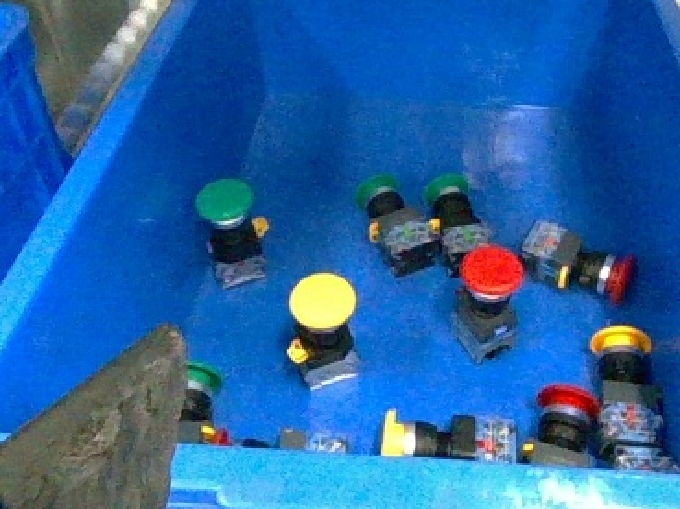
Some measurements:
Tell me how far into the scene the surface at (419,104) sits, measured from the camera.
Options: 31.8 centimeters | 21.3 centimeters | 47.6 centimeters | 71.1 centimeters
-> 71.1 centimeters
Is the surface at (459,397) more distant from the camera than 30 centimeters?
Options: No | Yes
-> Yes
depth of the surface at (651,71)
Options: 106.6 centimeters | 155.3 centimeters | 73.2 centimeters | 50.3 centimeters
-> 50.3 centimeters
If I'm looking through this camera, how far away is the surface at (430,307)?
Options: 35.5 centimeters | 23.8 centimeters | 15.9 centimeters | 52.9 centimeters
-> 52.9 centimeters
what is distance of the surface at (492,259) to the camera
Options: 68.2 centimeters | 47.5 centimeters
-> 47.5 centimeters
